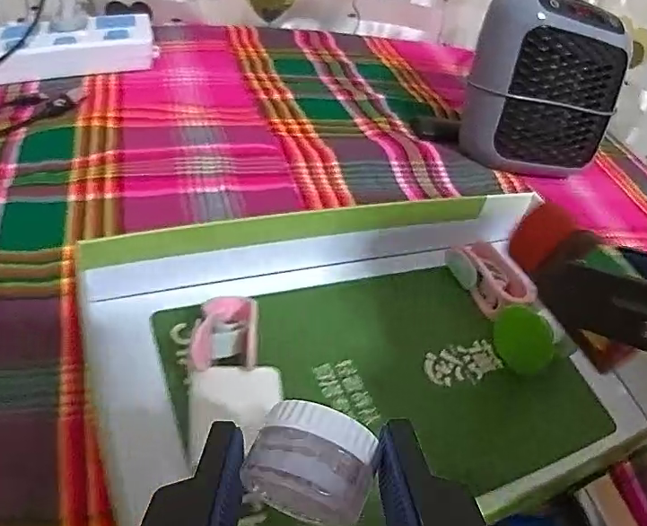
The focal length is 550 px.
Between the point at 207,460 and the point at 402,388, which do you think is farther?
the point at 402,388

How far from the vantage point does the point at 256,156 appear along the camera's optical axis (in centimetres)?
32.4

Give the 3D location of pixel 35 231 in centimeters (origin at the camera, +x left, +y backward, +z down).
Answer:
(14.3, -24.8, -1.7)

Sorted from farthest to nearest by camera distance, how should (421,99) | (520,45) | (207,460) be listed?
(421,99)
(520,45)
(207,460)

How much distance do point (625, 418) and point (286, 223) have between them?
0.185 m

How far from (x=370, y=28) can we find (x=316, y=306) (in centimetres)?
41.0

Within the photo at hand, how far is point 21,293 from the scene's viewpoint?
0.720ft

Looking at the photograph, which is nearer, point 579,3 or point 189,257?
point 189,257

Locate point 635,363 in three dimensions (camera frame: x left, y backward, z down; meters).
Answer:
(-0.155, -0.239, 0.048)

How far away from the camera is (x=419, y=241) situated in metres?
0.281

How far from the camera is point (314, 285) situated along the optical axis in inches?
9.99

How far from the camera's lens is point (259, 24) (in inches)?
20.11

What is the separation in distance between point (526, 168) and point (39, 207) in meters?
0.312

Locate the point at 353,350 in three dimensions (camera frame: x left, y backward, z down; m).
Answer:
(-0.013, -0.230, 0.037)

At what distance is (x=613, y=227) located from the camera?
0.358 metres

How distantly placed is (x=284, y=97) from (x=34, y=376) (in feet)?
0.922

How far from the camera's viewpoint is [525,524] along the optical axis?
172mm

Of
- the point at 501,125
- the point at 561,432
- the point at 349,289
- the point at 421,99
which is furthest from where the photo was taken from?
the point at 421,99

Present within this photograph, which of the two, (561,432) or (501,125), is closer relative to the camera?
(561,432)

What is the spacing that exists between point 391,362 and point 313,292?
0.049 m

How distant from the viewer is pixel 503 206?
11.39 inches

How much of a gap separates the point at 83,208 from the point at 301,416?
0.205m

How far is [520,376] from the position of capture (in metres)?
0.237
